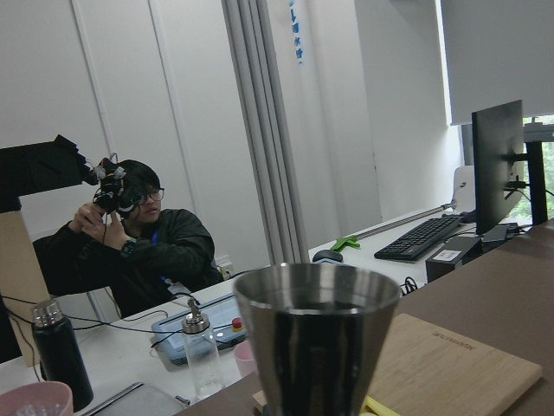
In this image, the surface at (473, 84) is behind the surface at (473, 385) by roughly 2.3 m.
The z-distance from the camera to the surface at (166, 109) is 2.6 m.
Between the surface at (267, 342) and the surface at (93, 87), the one that comes first in depth is the surface at (267, 342).
